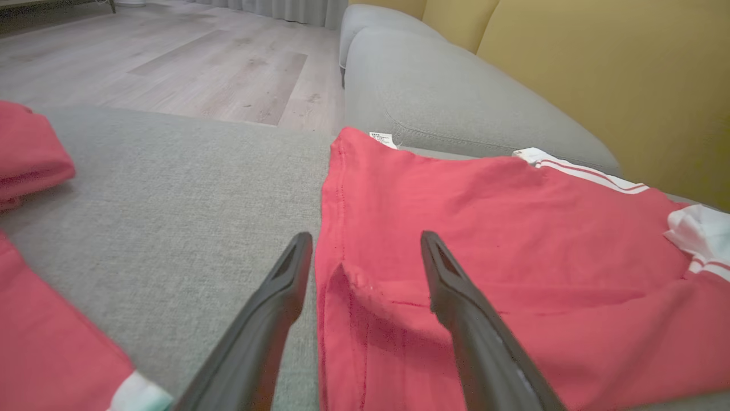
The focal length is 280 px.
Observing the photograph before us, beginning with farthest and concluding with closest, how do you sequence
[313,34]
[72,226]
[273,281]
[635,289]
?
[313,34], [635,289], [72,226], [273,281]

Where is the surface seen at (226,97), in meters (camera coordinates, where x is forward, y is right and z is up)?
(1.200, -0.603, 0.526)

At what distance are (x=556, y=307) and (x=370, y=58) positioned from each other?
0.837 metres

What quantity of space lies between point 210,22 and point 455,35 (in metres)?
1.944

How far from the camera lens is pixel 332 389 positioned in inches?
4.27

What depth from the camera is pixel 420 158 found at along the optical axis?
278 millimetres

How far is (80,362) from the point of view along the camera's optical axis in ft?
0.328

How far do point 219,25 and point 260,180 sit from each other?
2.735 metres

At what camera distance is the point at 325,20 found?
2.946 metres

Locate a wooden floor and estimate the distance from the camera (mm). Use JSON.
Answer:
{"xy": [171, 63], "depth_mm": 1378}

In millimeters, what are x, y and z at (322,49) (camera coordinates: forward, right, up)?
(2195, -336, 1343)

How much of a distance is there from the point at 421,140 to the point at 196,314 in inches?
16.94

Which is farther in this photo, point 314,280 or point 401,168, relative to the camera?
point 401,168

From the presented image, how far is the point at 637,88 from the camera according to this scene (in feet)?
1.985

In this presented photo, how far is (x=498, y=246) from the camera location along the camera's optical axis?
0.643 feet

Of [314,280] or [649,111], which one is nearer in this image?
[314,280]

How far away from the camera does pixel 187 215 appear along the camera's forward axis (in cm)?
17.1

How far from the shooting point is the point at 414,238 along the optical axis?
187 mm
